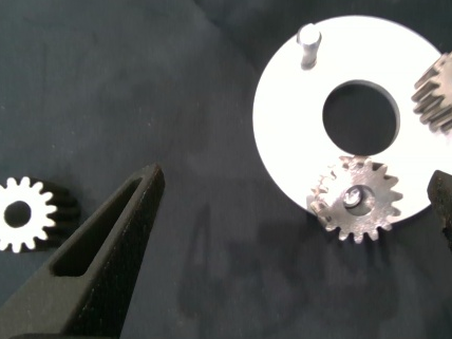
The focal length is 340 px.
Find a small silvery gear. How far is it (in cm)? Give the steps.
Location: (32, 211)
Edge pixels: (26, 176), (31, 249)
Size in the image = √((31 − 26)² + (249 − 176)²) = 73 px
Physical size ≈ 4.0 cm
Depth = focal length × physical size / size in the image = 340 × 4.0 / 73 = 18.6 cm
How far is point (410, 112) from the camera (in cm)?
21.5
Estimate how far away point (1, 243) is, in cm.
18.4
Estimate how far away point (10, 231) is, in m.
0.18
